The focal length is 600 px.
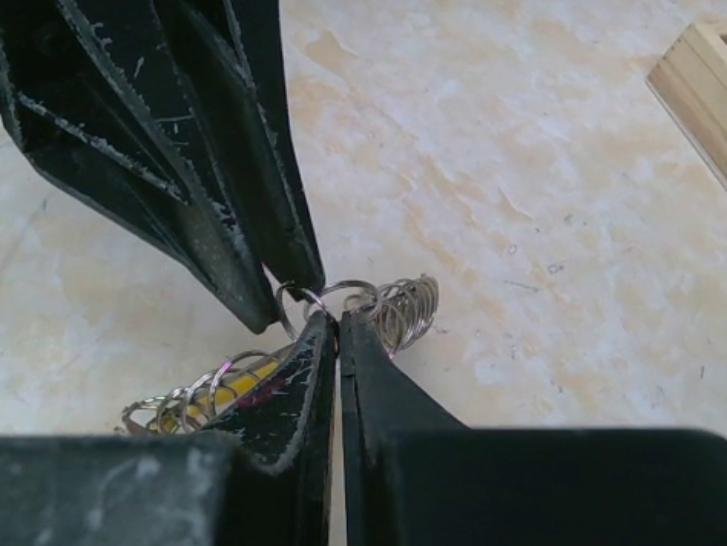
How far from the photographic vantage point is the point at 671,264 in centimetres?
34.6

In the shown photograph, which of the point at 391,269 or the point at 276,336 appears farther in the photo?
the point at 391,269

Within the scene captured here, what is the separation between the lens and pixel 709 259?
0.355m

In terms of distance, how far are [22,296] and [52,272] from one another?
0.016m

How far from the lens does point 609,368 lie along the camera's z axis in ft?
0.991

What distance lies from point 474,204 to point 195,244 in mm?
216

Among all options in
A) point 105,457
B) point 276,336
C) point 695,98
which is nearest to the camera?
point 105,457

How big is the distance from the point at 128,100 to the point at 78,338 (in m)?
0.164

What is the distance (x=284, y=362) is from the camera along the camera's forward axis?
0.109 metres

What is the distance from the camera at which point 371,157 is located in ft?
1.099

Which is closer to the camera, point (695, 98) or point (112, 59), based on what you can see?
point (112, 59)

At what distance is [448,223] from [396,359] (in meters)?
0.086

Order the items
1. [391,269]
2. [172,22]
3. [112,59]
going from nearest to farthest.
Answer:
[112,59]
[172,22]
[391,269]

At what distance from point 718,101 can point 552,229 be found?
153 millimetres

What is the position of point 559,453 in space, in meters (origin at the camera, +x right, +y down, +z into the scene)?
(0.011, 0.010, 0.034)

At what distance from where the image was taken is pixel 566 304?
0.316 m

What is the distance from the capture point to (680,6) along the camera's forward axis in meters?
0.492

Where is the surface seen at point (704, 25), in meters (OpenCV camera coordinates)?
(0.225, -0.163, 0.386)

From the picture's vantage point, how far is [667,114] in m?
0.415

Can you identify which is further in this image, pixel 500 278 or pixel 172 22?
pixel 500 278

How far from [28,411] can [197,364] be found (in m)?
0.066

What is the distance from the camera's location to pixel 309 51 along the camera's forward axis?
1.196 ft

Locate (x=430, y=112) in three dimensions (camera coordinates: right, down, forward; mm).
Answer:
(41, -98, 363)
